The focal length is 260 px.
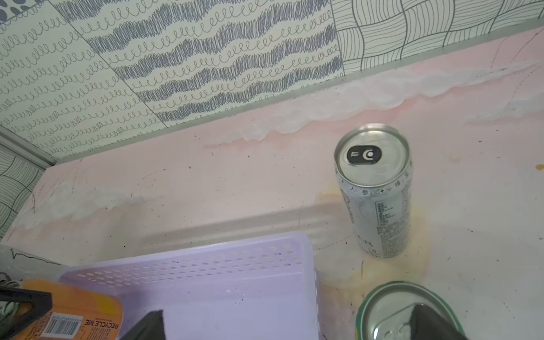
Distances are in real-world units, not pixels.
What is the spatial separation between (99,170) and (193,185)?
29.0 cm

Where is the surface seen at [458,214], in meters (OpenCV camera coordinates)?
(0.206, 0.045, 0.278)

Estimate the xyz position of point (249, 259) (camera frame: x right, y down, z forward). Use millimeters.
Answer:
(-23, 91, 291)

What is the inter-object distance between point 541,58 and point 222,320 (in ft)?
1.723

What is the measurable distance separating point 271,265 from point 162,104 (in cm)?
43.2

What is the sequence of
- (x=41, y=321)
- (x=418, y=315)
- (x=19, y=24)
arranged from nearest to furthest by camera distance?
(x=418, y=315) → (x=41, y=321) → (x=19, y=24)

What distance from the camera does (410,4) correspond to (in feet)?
1.291

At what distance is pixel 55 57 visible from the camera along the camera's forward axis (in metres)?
0.512

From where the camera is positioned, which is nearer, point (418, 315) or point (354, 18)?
point (418, 315)

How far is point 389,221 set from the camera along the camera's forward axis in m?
0.209

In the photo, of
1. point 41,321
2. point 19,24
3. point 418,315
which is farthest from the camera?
point 19,24

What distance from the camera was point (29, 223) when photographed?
606 mm

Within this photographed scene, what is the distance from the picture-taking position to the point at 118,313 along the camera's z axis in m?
0.325

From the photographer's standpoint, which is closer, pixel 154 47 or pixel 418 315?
pixel 418 315

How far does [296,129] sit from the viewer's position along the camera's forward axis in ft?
1.460

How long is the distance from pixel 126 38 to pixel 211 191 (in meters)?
0.289

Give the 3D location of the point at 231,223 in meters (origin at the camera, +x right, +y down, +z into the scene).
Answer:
(-0.058, 0.074, 0.392)

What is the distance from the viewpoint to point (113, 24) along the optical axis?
455 millimetres

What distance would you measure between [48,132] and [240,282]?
65.1cm

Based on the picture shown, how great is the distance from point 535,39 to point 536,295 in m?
0.342

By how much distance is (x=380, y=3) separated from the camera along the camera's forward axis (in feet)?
1.297

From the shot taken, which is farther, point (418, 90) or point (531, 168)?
point (418, 90)

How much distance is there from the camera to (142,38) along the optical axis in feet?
1.536
